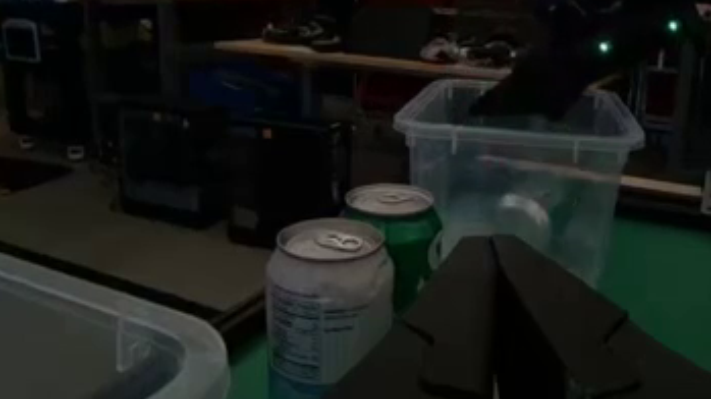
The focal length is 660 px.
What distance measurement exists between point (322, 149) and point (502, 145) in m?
2.25

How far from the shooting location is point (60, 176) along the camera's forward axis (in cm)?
377.2

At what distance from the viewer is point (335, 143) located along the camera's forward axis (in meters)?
2.75

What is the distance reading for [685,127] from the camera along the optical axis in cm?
272.0

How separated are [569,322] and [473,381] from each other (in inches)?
0.66

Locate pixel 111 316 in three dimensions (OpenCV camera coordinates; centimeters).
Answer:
(-7.6, 3.7, 22.0)

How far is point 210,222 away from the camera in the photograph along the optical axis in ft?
10.15

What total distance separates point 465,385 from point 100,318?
0.19 metres

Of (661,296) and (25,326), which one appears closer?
(25,326)

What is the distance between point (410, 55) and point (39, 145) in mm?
2388

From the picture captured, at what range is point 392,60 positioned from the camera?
9.064 feet

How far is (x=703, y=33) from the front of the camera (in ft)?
1.74

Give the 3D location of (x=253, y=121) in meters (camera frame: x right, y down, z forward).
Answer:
(-0.413, -0.328, 2.779)

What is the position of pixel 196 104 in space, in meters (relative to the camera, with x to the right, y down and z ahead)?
(-0.708, -0.432, 3.048)

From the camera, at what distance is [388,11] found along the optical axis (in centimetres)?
305.8

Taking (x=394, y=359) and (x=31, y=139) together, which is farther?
(x=31, y=139)

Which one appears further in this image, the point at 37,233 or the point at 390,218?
the point at 37,233

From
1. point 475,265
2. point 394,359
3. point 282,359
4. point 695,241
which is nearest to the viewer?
point 394,359

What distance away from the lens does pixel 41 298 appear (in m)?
0.24

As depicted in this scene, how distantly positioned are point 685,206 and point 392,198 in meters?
0.49

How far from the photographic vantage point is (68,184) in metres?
3.66

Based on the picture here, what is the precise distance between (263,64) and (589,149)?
3.06 meters

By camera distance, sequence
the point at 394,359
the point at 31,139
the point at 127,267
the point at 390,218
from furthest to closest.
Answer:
the point at 31,139, the point at 127,267, the point at 390,218, the point at 394,359
